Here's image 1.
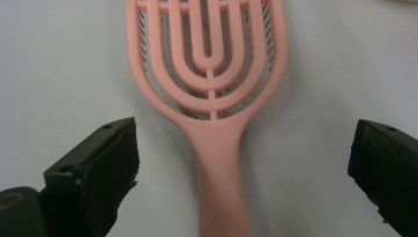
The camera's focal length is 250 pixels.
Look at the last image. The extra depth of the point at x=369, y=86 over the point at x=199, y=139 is 1 inch.
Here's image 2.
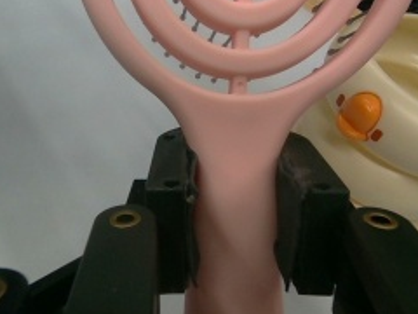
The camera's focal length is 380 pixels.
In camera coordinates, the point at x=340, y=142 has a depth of 7 inches.
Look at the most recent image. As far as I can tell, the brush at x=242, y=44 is 3 inches from the camera.
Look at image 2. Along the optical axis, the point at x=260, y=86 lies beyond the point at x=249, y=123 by 10 inches.
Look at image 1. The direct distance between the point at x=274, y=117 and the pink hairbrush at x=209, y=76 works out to 2 inches.
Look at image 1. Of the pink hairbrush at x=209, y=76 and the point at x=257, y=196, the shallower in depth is the pink hairbrush at x=209, y=76.
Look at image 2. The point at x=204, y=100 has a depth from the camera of 3 inches.
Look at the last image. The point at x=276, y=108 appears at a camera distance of 3 inches.
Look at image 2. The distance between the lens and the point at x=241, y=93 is 3 inches.
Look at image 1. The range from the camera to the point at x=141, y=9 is 5 inches.
